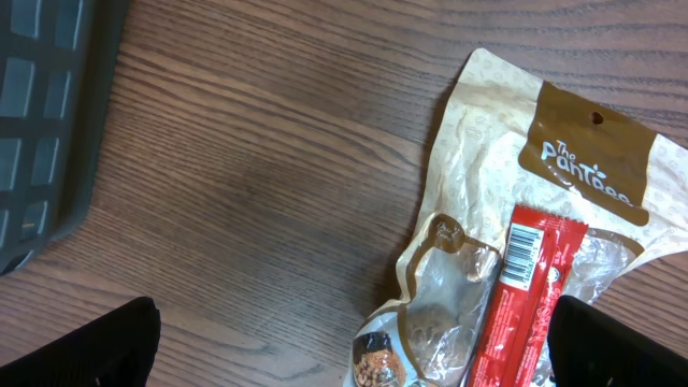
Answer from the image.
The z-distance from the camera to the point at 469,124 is 19 cm.
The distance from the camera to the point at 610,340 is 7 cm.
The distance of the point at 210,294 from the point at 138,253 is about 6 cm.
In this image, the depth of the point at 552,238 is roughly 18 cm.
